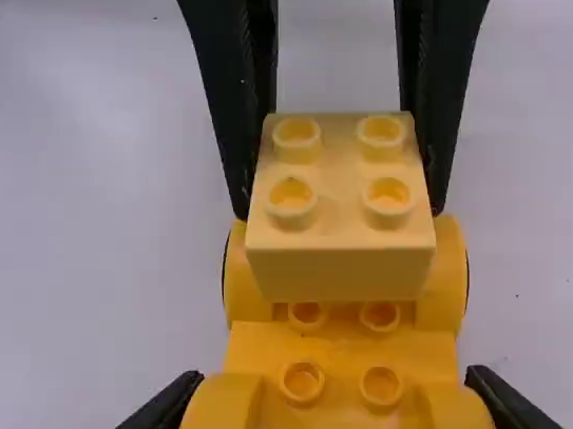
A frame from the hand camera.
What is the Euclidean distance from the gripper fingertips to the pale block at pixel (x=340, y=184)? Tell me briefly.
0.049 m from the fingertips.
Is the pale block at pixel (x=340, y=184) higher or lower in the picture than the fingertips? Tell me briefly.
In the picture, the pale block at pixel (x=340, y=184) appears higher than the fingertips.
